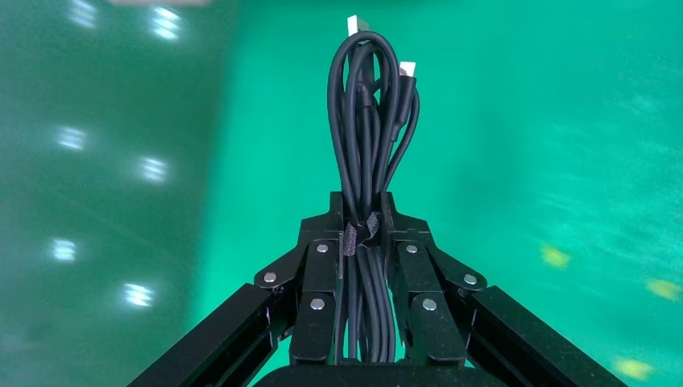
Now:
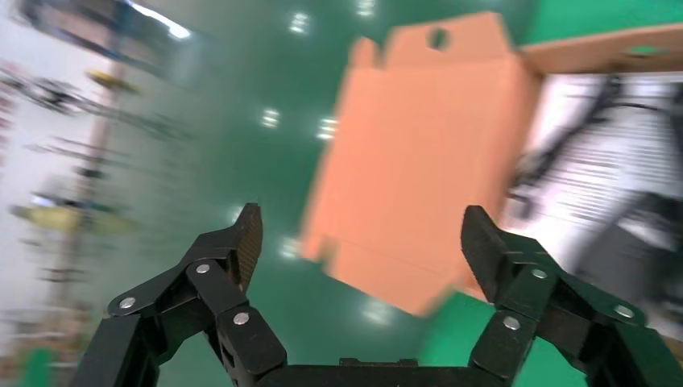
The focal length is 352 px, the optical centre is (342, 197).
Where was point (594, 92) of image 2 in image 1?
out of view
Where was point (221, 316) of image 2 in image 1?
on the gripper
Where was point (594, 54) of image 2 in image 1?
out of view
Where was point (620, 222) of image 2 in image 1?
out of view
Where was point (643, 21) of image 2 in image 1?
out of view
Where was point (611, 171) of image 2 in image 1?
out of view
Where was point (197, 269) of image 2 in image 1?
on the gripper
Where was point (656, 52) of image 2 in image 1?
out of view
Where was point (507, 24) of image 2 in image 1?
out of view
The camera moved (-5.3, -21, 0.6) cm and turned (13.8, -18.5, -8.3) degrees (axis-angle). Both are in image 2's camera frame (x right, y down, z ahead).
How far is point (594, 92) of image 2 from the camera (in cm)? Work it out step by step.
Same point in image 1: out of view, so can't triangulate
Depth by eye ≈ 30.0 cm
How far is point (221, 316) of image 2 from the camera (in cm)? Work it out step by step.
Same point in image 1: it moves with the camera, so can't triangulate
Depth by eye ≈ 8.9 cm
